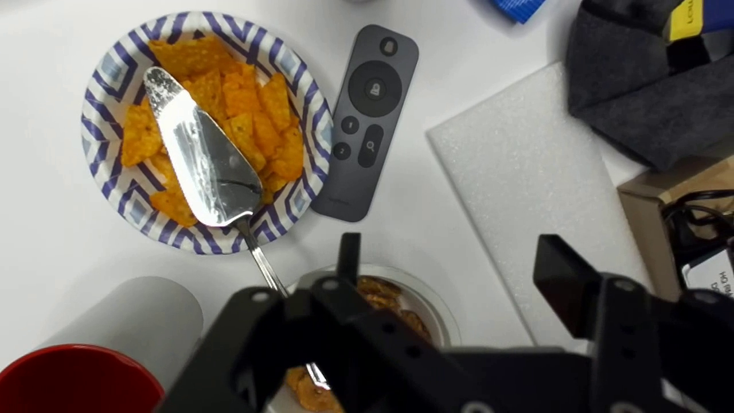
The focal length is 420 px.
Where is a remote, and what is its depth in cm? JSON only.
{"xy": [364, 123], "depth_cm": 30.8}
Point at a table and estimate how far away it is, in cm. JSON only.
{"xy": [470, 57], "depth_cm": 31.3}
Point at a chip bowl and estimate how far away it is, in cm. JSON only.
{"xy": [103, 127], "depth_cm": 25.8}
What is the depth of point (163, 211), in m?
0.281
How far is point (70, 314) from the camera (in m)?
0.307
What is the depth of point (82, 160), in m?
0.288
